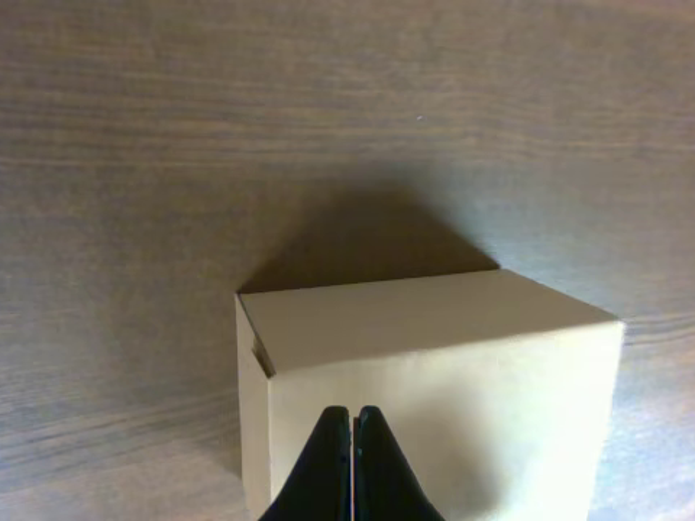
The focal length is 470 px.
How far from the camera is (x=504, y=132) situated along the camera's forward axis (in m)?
0.314

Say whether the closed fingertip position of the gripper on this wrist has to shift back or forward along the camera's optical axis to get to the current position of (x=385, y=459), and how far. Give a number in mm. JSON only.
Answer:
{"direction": "back", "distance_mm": 23}

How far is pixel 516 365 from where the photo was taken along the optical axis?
22.8 cm

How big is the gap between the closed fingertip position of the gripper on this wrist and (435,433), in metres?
0.140

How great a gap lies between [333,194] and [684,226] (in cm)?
32.8

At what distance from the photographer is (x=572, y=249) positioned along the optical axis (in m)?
0.362

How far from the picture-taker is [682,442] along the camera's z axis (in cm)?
49.2

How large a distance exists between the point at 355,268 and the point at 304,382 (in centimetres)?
12.1

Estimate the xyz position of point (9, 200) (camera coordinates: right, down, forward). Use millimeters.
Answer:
(-161, -29, 227)

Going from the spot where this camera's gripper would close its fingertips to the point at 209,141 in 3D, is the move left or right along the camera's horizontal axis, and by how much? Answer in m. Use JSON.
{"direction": "left", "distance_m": 0.075}

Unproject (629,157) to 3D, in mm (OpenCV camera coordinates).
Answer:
(220, -81, 359)

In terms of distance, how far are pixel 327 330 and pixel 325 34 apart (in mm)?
161

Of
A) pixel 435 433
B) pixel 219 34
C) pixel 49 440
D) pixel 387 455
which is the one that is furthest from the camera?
pixel 49 440

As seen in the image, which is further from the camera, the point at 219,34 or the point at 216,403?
the point at 216,403

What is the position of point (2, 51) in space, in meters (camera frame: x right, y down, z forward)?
(-0.154, -0.093, 0.212)

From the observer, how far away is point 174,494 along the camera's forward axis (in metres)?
0.296

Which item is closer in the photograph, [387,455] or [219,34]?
[387,455]

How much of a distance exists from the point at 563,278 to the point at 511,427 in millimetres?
171

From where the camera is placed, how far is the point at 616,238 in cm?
37.6

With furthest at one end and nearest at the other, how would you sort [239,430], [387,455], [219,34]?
1. [239,430]
2. [219,34]
3. [387,455]

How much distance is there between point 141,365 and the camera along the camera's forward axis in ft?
0.881

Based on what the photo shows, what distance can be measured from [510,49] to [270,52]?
0.513ft

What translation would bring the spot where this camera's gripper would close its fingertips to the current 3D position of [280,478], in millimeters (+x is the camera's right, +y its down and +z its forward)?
(-30, 58, 103)

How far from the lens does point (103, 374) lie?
0.861 feet

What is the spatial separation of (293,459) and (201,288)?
0.116 m

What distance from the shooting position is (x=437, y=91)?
0.951ft

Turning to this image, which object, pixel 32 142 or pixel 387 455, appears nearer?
pixel 387 455
